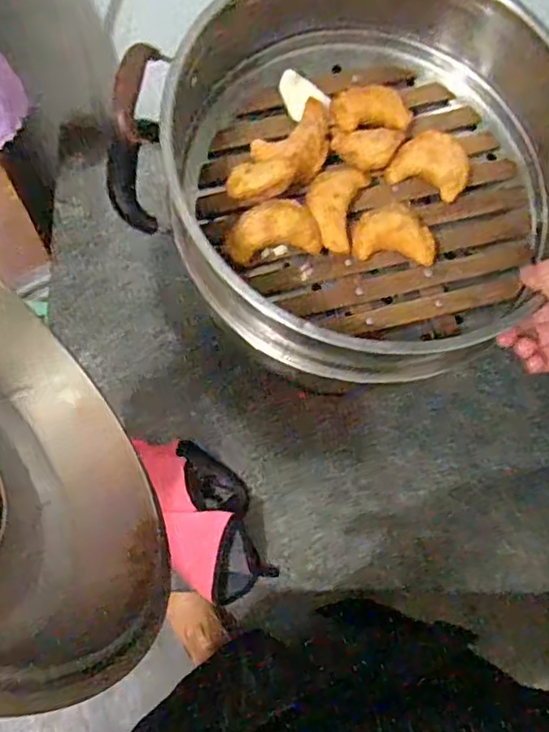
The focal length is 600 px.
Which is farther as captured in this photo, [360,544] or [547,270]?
[360,544]

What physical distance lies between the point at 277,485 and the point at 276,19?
1.461 feet

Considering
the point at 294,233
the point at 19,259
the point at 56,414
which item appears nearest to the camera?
the point at 56,414

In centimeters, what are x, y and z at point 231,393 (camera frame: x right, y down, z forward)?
(-5.0, 3.4, 69.3)

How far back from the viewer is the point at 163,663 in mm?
1187

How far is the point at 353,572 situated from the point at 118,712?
818 mm

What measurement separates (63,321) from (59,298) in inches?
1.12

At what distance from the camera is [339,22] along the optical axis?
58.6 centimetres

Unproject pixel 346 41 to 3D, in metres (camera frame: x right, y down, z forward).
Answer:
(0.064, -0.288, 0.595)

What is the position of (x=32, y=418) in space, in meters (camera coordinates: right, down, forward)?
(-0.167, 0.037, 0.411)

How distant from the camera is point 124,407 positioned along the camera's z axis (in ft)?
2.255

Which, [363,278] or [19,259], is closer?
[363,278]

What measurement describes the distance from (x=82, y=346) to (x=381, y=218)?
0.378 meters

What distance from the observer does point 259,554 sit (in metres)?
0.652

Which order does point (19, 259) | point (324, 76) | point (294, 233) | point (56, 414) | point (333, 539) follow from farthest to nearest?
point (19, 259), point (333, 539), point (324, 76), point (294, 233), point (56, 414)

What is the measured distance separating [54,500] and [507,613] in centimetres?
51.2

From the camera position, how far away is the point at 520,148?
58.5 cm

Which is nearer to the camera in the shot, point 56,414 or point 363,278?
point 56,414

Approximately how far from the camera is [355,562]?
674 millimetres

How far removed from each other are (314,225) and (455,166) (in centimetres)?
12.9

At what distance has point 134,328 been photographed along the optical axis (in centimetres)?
71.5

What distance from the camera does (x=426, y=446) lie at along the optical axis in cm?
71.1

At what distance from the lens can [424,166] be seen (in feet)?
1.772
